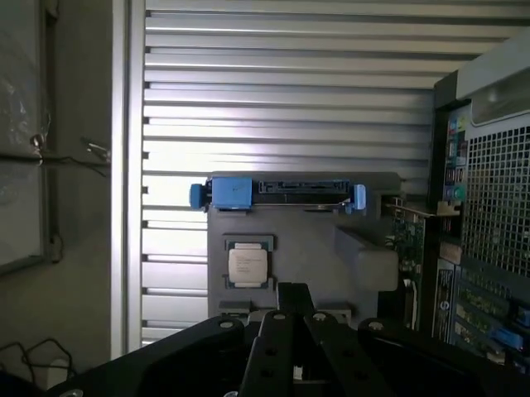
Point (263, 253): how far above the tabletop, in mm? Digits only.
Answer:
20
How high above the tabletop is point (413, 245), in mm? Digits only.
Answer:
72
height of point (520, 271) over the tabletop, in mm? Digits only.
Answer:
135
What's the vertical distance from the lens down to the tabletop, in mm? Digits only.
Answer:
375
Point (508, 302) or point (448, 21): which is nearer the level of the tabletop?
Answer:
point (448, 21)
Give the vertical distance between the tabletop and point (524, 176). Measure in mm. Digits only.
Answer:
132
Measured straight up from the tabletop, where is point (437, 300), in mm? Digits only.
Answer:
19
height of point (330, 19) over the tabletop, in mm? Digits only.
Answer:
0
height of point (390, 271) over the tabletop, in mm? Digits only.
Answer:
145
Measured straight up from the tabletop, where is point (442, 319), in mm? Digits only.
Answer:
20
